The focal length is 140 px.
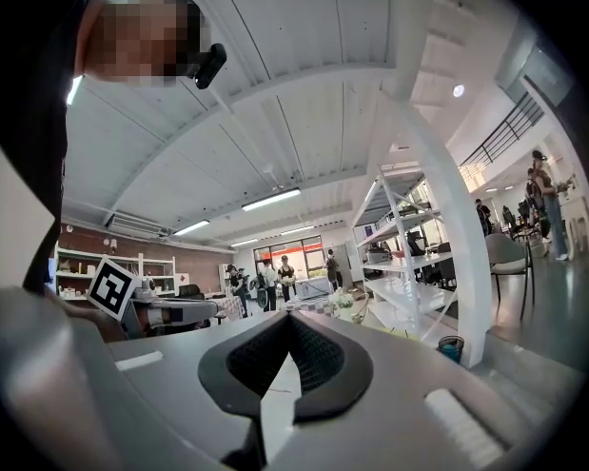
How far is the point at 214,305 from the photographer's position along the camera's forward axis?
206 millimetres

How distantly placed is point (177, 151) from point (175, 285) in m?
3.433

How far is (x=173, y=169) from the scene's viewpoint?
167.4 cm

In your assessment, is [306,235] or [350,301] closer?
[350,301]

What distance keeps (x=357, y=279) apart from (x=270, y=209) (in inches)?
150.27

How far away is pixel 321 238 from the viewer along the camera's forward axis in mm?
4784

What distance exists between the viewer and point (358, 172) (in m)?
2.545

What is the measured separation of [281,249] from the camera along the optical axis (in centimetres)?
475.8

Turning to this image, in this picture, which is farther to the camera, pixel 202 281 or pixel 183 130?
pixel 202 281

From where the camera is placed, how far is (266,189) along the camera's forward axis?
2886 mm

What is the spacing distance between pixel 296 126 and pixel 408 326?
2.929 m

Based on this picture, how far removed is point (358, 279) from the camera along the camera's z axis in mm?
4827

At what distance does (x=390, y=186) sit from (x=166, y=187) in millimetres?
3340

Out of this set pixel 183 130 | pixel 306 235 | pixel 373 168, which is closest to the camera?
pixel 183 130

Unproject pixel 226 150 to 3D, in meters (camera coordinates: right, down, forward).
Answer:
(-0.921, -1.172, 1.705)

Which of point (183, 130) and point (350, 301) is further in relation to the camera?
point (183, 130)

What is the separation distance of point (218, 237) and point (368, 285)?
4672 millimetres

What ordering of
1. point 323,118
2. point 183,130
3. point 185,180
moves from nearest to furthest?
point 183,130, point 323,118, point 185,180

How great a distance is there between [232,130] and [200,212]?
2357 millimetres

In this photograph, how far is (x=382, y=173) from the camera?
1.137 metres

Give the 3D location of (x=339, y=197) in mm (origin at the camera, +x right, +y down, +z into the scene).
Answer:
(1245, -1059, 3852)

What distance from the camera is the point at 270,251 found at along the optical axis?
4.772 m

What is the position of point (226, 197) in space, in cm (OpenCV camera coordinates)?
(-141.1, -80.3, 279.2)
